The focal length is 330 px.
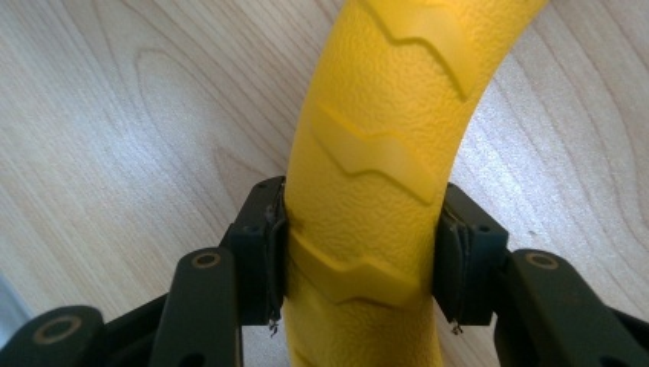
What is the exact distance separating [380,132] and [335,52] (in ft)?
0.06

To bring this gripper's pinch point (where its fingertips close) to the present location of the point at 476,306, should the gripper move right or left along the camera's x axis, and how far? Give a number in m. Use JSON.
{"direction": "right", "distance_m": 0.024}

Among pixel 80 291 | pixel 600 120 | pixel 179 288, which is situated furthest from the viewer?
pixel 80 291

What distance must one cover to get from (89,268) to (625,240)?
18.5 centimetres

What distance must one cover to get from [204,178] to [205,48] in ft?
0.14

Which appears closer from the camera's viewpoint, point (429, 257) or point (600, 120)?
point (429, 257)

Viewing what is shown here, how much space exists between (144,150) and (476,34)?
0.11 m

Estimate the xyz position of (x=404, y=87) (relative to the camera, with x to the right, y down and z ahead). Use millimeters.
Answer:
(15, -17, 61)

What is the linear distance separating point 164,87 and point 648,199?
16.0cm

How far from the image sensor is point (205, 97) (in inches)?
4.42

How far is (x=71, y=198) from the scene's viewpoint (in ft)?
0.40

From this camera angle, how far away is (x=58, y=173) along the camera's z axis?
122 mm

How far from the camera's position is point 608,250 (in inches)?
4.13

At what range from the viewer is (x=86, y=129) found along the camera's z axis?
0.12 meters

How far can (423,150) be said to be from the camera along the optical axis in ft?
0.21

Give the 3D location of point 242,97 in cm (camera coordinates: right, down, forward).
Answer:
(-2.7, -2.9, 11.1)

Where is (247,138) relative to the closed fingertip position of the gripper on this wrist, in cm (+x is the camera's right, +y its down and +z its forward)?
(-3.5, -2.2, 0.0)

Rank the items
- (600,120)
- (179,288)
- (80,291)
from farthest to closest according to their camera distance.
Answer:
(80,291) → (600,120) → (179,288)

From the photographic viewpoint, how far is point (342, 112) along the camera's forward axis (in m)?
0.06

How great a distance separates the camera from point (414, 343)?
7.2 cm

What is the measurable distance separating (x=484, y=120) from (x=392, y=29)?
0.194 ft

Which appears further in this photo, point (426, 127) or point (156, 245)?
point (156, 245)

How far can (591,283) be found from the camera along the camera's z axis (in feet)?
0.35

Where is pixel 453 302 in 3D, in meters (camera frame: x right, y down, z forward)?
(0.028, 0.026, 0.071)

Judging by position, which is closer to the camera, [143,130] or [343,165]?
[343,165]

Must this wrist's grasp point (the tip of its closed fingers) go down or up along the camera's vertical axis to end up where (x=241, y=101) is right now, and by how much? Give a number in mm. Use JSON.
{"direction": "up", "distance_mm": 34}

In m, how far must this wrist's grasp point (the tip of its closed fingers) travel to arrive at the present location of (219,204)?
0.04
